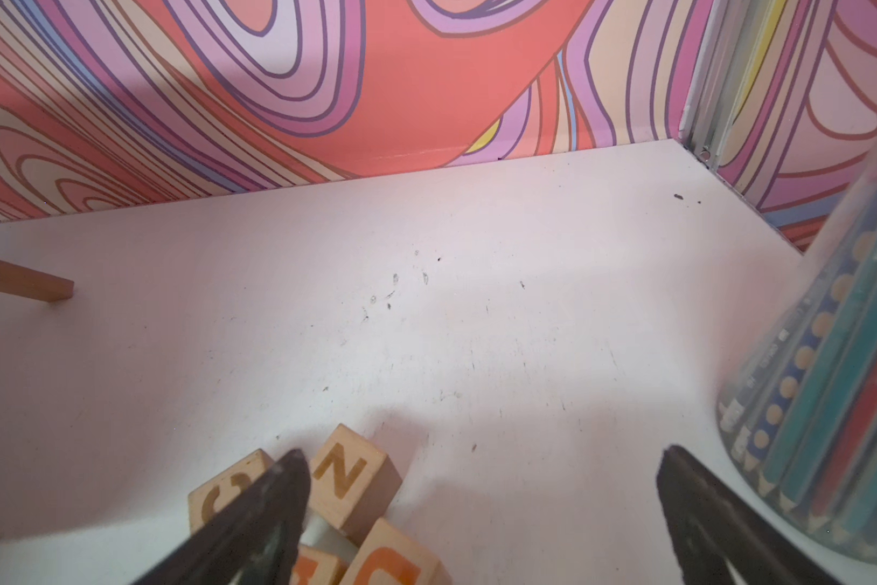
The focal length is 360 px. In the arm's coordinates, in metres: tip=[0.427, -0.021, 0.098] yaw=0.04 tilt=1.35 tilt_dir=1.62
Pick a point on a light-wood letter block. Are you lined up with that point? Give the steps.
Light-wood letter block: at (223, 487)
Going straight down, the gripper lands at: (503, 567)
Offset right in the picture: about -0.120 m
Offset up in the picture: about 0.021 m
Picture right, in the arm's axes = (cos(yaw), sin(yaw)) = (cos(0.04), sin(0.04)) = (0.999, 0.040)
Picture up, in the arm's axes = (-sin(yaw), cos(yaw)) = (-0.040, 0.999)
Move = offset right * picture right + offset up * picture up = -0.120 * (0.999, 0.040) + 0.021 * (-0.040, 0.999) = (-0.121, 0.016) m
New position = tip + move = (0.427, -0.021) + (-0.121, 0.016) = (0.306, -0.005) m
Length of the move = sqrt((-0.121)^2 + 0.016^2) = 0.122 m
Lined up (within 0.02 m)? 0.122 >= 0.02, so no
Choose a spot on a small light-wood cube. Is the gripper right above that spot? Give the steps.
Small light-wood cube: at (356, 480)
Going straight down, the gripper lands at: (503, 567)
Offset right in the picture: about -0.061 m
Offset up in the picture: about 0.021 m
Picture right, in the arm's axes = (cos(yaw), sin(yaw)) = (cos(0.04), sin(0.04)) = (0.999, 0.040)
Picture up, in the arm's axes = (-sin(yaw), cos(yaw)) = (-0.040, 0.999)
Move = offset right * picture right + offset up * picture up = -0.061 * (0.999, 0.040) + 0.021 * (-0.040, 0.999) = (-0.062, 0.019) m
New position = tip + move = (0.427, -0.021) + (-0.062, 0.019) = (0.365, -0.002) m
Length of the move = sqrt((-0.062)^2 + 0.019^2) = 0.065 m
Lined up (within 0.02 m)? 0.065 >= 0.02, so no
